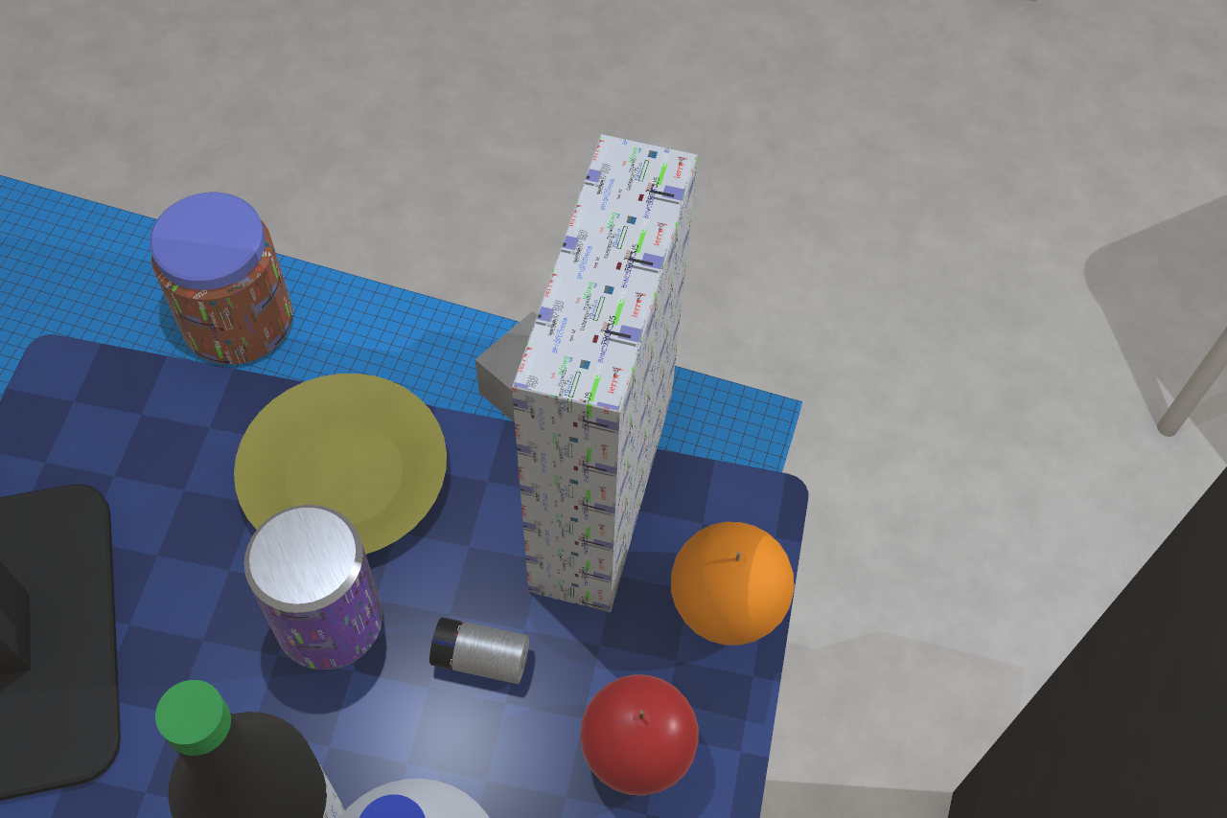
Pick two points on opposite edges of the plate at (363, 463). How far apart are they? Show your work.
True size ≈ 15.1 cm
Endpoints: (243, 436), (442, 481)
Size in the image = √((442 − 243)² + (481 − 436)²) = 204 px
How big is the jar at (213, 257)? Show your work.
True size ≈ 13.0 cm
Endpoints: (193, 196), (248, 361)
Size in the image = √((248 − 193)² + (361 − 196)²) = 174 px
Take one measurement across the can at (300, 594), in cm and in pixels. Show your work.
True size ≈ 7.0 cm
Endpoints: (264, 612), (367, 561)
Size in the image = √((367 − 264)² + (612 − 561)²) = 115 px
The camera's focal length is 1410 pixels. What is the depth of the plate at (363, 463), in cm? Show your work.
Depth = focal length × true size ÷ size in the image = 1410 × 15.1 ÷ 204 = 104.4 cm
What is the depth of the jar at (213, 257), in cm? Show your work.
Depth = focal length × true size ÷ size in the image = 1410 × 13.0 ÷ 174 = 105.3 cm
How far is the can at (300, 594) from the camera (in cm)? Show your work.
Depth = focal length × true size ÷ size in the image = 1410 × 7.0 ÷ 115 = 85.8 cm
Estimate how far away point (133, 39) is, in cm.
233.1
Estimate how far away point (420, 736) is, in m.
0.936
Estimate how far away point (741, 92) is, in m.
2.298
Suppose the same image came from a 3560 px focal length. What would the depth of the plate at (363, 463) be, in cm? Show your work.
Depth = focal length × true size ÷ size in the image = 3560 × 15.1 ÷ 204 = 263.5 cm
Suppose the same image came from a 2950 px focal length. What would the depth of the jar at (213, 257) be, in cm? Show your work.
Depth = focal length × true size ÷ size in the image = 2950 × 13.0 ÷ 174 = 220.4 cm
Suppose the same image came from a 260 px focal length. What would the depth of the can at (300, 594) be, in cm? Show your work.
Depth = focal length × true size ÷ size in the image = 260 × 7.0 ÷ 115 = 15.8 cm
